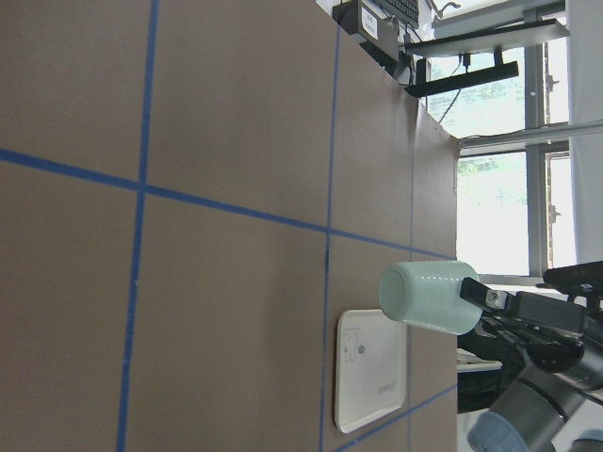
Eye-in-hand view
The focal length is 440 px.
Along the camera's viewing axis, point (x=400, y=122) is 100.4 centimeters out.
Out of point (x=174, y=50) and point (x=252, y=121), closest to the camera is point (x=174, y=50).
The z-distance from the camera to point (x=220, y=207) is 56.9 centimeters.
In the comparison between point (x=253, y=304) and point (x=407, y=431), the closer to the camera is point (x=253, y=304).
